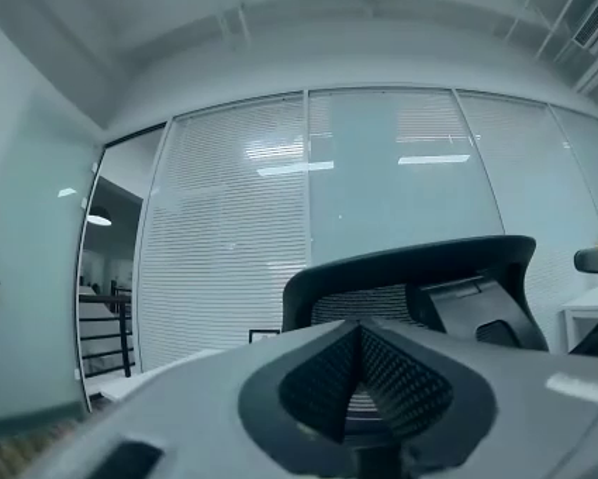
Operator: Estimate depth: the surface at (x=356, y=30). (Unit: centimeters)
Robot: Around 136 cm
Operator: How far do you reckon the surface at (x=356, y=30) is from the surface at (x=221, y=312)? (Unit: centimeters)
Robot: Around 243 cm
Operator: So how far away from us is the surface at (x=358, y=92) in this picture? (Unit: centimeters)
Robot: Around 120 cm
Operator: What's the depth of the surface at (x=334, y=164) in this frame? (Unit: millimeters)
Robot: Around 1118 mm
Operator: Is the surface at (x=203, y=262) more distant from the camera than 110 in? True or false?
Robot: False
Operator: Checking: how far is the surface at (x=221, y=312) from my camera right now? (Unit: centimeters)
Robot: Around 108 cm
